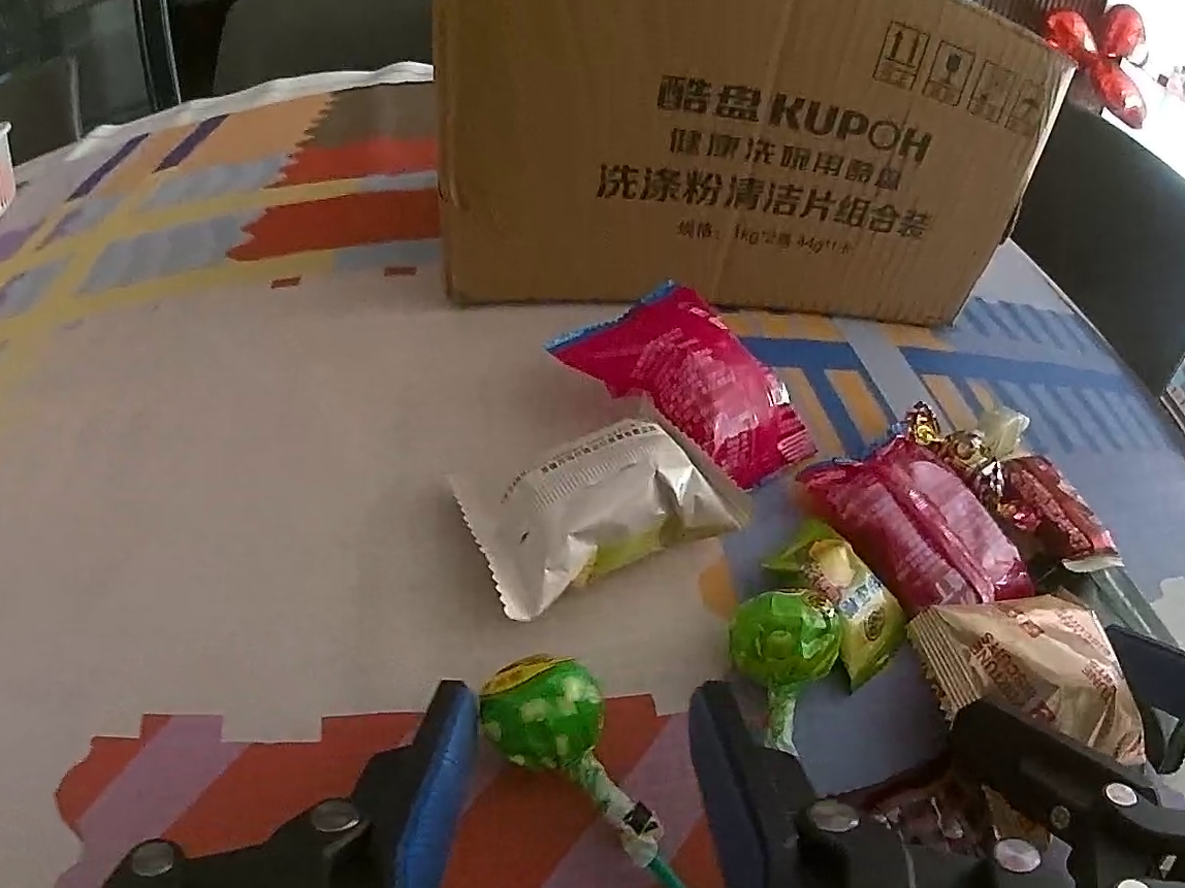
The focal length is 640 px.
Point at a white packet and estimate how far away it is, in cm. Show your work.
Pixel: (601, 517)
Opposite edges: (576, 439), (630, 564)
Size in the image = √((630 − 576)² + (564 − 439)²) = 136 px
Actual size ≈ 3.3 cm
Distance = focal length × actual size / size in the image = 640 × 3.3 / 136 = 15.5 cm
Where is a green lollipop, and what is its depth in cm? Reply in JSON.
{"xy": [544, 708], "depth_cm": 11.8}
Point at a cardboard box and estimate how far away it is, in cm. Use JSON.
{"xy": [725, 114], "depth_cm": 16.6}
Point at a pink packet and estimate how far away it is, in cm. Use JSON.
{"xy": [694, 383], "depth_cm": 16.5}
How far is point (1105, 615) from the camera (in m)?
0.16
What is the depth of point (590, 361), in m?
0.18
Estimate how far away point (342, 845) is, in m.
0.07
